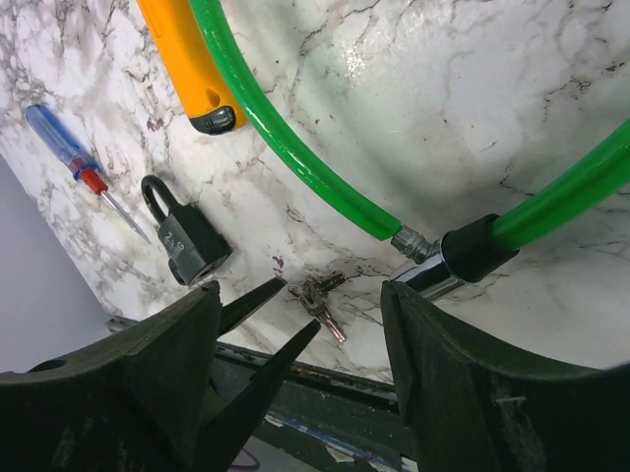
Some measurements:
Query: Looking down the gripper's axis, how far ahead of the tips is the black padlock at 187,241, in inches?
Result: about 3.7 in
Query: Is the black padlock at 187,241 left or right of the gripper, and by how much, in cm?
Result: left 8.7 cm
